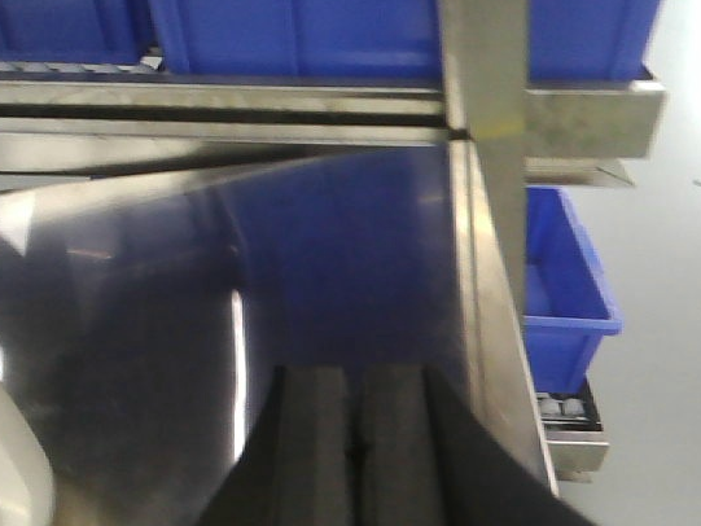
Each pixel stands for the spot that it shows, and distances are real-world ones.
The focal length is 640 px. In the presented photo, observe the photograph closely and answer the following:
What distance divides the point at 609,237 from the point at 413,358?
124.2 cm

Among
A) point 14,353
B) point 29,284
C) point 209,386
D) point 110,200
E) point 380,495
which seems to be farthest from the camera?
point 110,200

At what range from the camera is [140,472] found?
1.036ft

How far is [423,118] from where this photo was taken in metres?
0.544

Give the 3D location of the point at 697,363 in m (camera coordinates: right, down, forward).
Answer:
(0.626, 0.181, 1.172)

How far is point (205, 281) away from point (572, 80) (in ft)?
1.183

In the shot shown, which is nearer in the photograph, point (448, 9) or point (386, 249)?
point (386, 249)

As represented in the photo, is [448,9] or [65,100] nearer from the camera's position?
[448,9]

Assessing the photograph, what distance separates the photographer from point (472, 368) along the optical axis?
34.0cm

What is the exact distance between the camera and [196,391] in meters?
0.349

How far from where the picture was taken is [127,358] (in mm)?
375

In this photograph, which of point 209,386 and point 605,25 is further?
point 605,25

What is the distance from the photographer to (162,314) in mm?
400

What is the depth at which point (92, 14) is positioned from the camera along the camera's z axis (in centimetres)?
59.6

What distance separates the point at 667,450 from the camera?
1063 millimetres

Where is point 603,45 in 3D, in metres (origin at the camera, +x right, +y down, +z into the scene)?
(0.215, -0.185, 0.541)

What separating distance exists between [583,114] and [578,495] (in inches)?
27.97

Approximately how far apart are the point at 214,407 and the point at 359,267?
0.415 ft

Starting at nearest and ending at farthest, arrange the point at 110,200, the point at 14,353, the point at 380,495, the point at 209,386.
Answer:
the point at 380,495
the point at 209,386
the point at 14,353
the point at 110,200

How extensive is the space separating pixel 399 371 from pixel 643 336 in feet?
4.111

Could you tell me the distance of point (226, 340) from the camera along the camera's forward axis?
37.5cm

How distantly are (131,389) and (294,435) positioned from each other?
0.287 m

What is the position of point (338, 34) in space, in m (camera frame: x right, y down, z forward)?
(-0.010, -0.197, 0.547)
